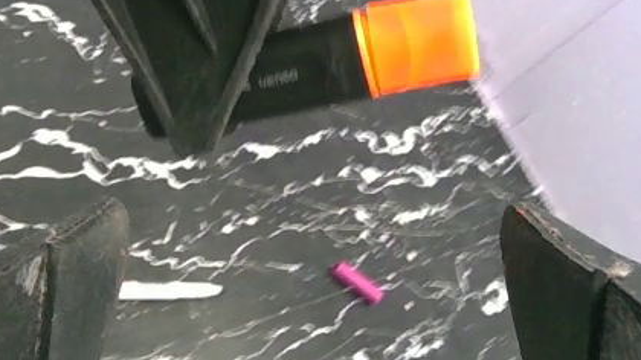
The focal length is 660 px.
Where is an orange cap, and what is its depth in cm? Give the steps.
Location: (418, 46)
Edges: (360, 52), (474, 30)
Span in the image = √((474 - 360)² + (52 - 30)²) = 116 px
Actual span ≈ 3.4 cm
Distance from the camera = focal length · actual span / span in the image = 660 · 3.4 / 116 = 19.3 cm
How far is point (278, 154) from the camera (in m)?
0.54
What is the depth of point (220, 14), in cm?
18.6
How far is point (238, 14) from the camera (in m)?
0.19
